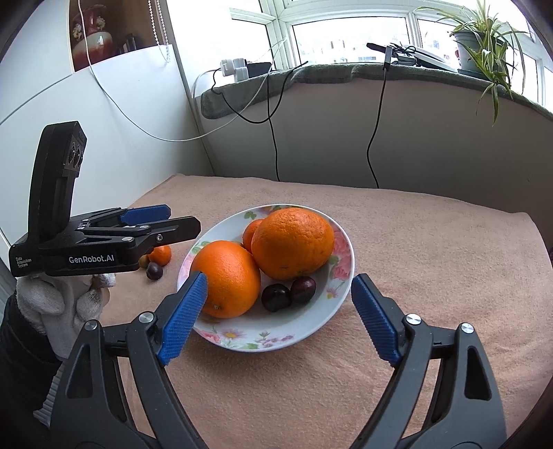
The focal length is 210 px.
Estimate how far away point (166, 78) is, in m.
0.440
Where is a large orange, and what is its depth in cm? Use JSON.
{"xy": [231, 270], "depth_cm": 15.8}
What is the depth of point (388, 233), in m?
0.229
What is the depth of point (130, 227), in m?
0.122
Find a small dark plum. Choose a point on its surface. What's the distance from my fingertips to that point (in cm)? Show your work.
Where the fingertips would meet: pixel (279, 276), depth: about 12.9 cm
Small dark plum: pixel (275, 296), depth: about 17.3 cm
Forward = object depth - fingertip depth = 17.3 - 12.9 = 4.4 cm
Right of the fingertips: about -0.3 cm
Down from the fingertips: about 3.1 cm
Distance = sqrt(forward^2 + right^2 + down^2) = sqrt(4.4^2 + (-0.3)^2 + 3.1^2) = 5.4 cm
